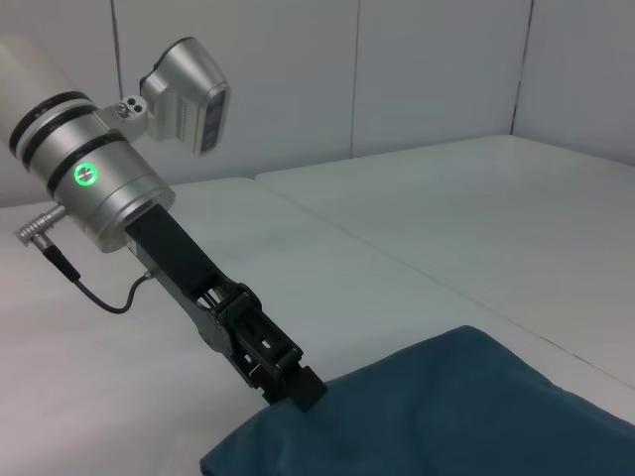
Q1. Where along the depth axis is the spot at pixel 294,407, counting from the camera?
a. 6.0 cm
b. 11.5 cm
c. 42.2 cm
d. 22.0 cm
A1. c

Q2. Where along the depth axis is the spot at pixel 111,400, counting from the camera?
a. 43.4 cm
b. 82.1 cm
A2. a

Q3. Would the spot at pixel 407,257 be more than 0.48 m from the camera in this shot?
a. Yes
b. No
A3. a

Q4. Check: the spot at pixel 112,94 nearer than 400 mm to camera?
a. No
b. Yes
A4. a

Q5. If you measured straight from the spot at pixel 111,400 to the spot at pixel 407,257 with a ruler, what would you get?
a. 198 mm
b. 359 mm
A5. b

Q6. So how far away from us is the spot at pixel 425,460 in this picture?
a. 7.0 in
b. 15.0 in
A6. b

